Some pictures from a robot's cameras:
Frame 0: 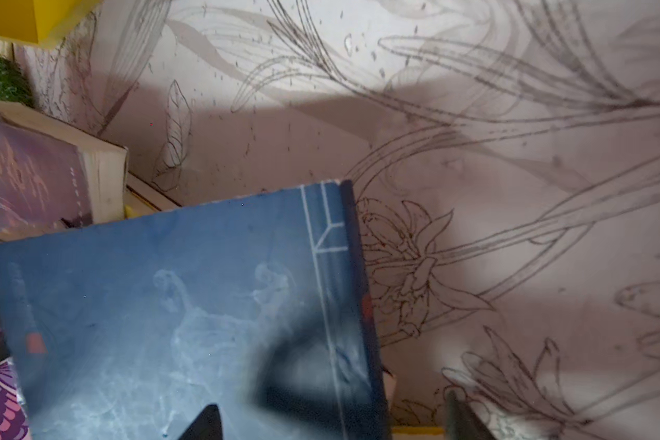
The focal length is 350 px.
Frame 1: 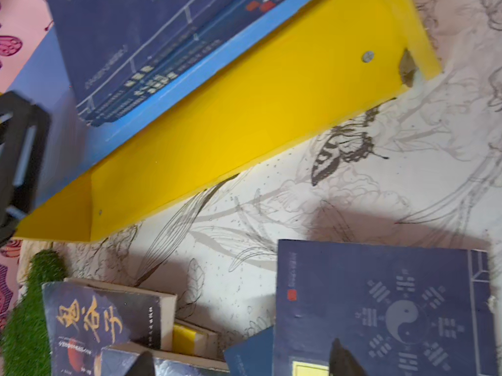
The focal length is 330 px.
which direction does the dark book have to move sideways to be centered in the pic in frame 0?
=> Right
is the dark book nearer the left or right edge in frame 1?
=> Right
